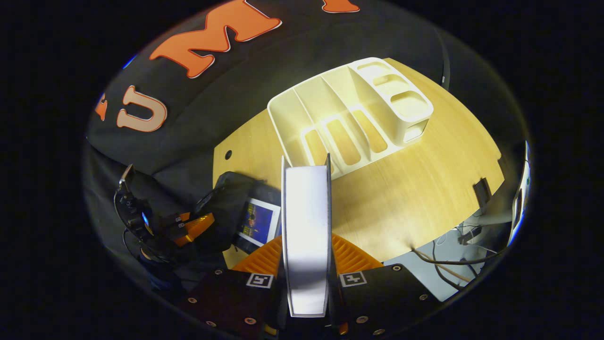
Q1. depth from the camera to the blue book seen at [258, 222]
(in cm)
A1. around 42.7 centimeters

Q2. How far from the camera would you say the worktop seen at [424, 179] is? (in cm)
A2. around 27.2 centimeters

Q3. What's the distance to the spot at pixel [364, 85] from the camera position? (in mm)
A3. around 278 millimeters

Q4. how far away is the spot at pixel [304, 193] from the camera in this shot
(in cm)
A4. around 11.4 centimeters

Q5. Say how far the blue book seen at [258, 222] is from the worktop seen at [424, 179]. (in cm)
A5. around 47.4 centimeters

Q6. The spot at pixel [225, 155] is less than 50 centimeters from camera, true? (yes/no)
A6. no

